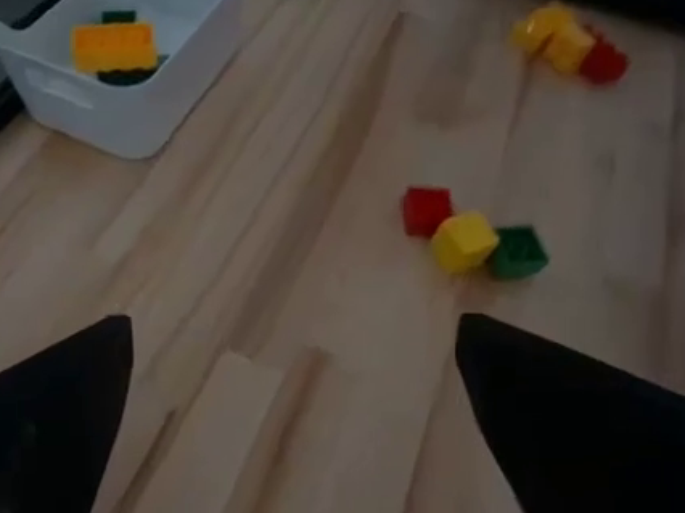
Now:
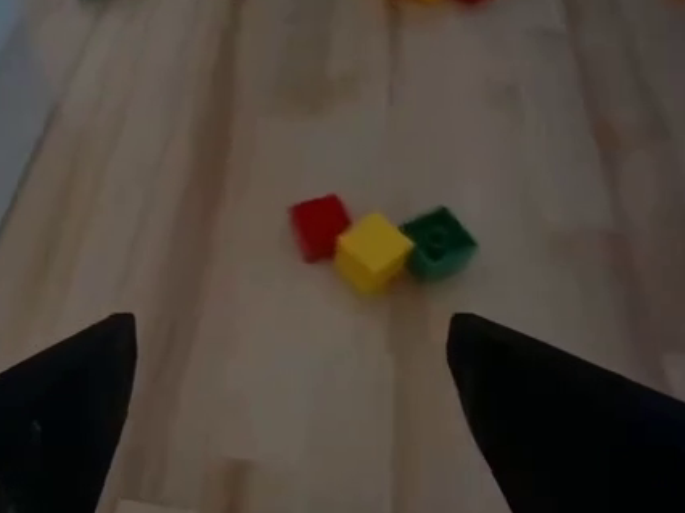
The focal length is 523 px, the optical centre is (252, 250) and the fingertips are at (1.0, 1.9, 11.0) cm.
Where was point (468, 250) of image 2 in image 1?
[540, 264]
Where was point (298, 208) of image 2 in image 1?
[414, 190]
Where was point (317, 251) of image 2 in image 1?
[419, 228]
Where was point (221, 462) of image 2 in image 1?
[311, 347]
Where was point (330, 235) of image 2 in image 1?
[434, 219]
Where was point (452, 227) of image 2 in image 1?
[533, 243]
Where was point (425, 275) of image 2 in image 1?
[498, 273]
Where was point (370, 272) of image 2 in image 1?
[461, 253]
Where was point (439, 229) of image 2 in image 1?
[523, 241]
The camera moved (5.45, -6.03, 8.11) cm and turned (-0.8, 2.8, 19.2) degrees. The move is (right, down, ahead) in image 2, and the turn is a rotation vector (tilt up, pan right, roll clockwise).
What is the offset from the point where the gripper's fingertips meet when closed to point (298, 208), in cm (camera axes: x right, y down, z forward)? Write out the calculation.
In image 1: (414, 190)
Lens distortion: small
Corrected for the turn = (414, 190) rotated by (0.8, -2.8, -19.2) degrees = (358, 138)
Parallax in y = 138 - 208 = -70 px
Pixels from centre = 138 - 250 = -112 px
Depth = (focal length * move down - pixels from centre * move ahead) / parallax = (523 * (-6.03) - (-112) * 8.11) / (-70) = (-3153.69 - (-908.32)) / (-70) = -2245.37 / (-70) = 32.1 cm
Right of the camera = (x - centre x) * depth / focal length = (298 - 252) * 32.1 / 523 = 2.8 cm
Down from the camera = (y - centre y) * depth / focal length = (208 - 250) * 32.1 / 523 = -2.6 cm
From the fingertips = (right, down, depth) - fingertips = (2.8, -2.6, 32.1) - (1.0, 1.9, 11.0) = (1.8, -4.5, 21.1) cm
Between the fingers? no
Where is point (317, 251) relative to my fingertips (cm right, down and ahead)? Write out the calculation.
In image 1: (419, 228)
Lens distortion: small
Corrected for the turn = (419, 228) rotated by (0.8, -2.8, -19.2) degrees = (374, 172)
Parallax in y = 172 - 251 = -79 px
Pixels from centre = 172 - 250 = -78 px
Depth = (focal length * move down - pixels from centre * move ahead) / parallax = (523 * (-6.03) - (-78) * 8.11) / (-79) = (-3153.69 - (-632.58)) / (-79) = -2521.11 / (-79) = 31.9 cm
Right of the camera = (x - centre x) * depth / focal length = (317 - 252) * 31.9 / 523 = 4.0 cm
Down from the camera = (y - centre y) * depth / focal length = (251 - 250) * 31.9 / 523 = 0.1 cm
From the fingertips = (right, down, depth) - fingertips = (4.0, 0.1, 31.9) - (1.0, 1.9, 11.0) = (3.0, -1.8, 20.9) cm
Between the fingers? no
